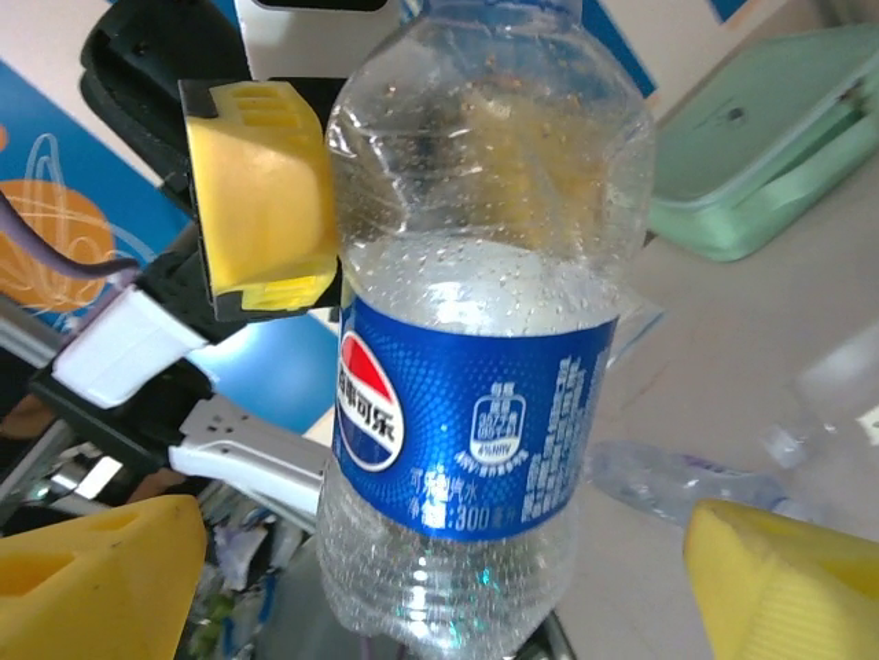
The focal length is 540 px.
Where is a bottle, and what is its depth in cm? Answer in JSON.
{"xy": [489, 136], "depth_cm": 7.8}
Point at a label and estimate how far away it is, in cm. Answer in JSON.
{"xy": [462, 429], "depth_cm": 9.0}
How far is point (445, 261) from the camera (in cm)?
8.2
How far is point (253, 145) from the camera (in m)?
0.10
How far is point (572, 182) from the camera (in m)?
0.08
